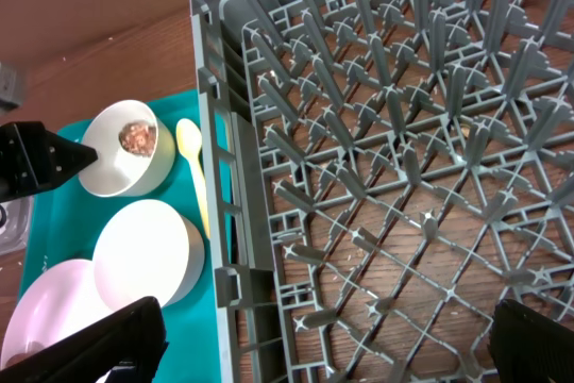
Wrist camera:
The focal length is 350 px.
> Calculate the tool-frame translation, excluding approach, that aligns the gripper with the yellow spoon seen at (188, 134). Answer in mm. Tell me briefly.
The gripper should go 168 mm left and 40 mm down.
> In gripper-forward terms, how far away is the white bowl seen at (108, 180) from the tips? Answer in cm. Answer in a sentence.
The approach-axis offset between the TCP and the white bowl seen at (108, 180) is 31.4 cm.
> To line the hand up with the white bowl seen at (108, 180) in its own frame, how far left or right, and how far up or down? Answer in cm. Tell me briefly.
You'd move 26.9 cm left and 9.3 cm down.
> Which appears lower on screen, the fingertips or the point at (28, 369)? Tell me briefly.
The point at (28, 369) is lower in the photo.
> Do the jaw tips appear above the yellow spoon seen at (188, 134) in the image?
No.
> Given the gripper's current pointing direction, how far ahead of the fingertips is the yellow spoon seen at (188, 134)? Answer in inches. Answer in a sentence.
The forward distance from the fingertips along the approach axis to the yellow spoon seen at (188, 134) is 13.1 in.
